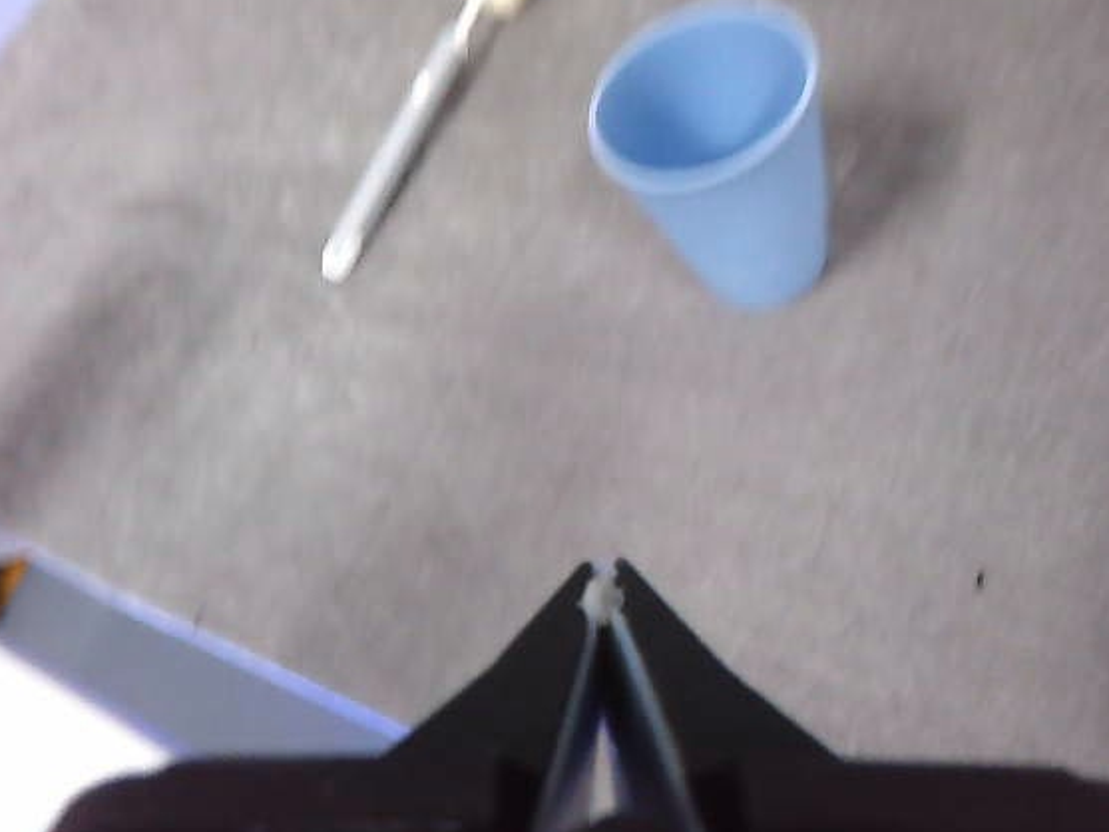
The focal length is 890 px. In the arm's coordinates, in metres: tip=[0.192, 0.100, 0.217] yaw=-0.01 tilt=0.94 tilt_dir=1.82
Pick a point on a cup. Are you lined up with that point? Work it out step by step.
Cup: at (705, 104)
Going straight down, the gripper lands at: (803, 786)
Gap right in the image: about -0.001 m
Gap up in the image: about 0.244 m
Image right, in the arm's axes = (cos(yaw), sin(yaw)) = (cos(-0.01), sin(-0.01)) = (1.000, -0.010)
Image up, in the arm's axes = (-sin(yaw), cos(yaw)) = (0.010, 1.000)
Move = gap right * image right + gap up * image up = -0.001 * (1.000, -0.010) + 0.244 * (0.010, 1.000) = (0.001, 0.244) m
New position = tip + move = (0.192, 0.100) + (0.001, 0.244) = (0.193, 0.344) m
Distance to move = sqrt(0.001^2 + 0.244^2) = 0.244 m
Lined up (within 0.02 m)? 0.244 >= 0.02, so no
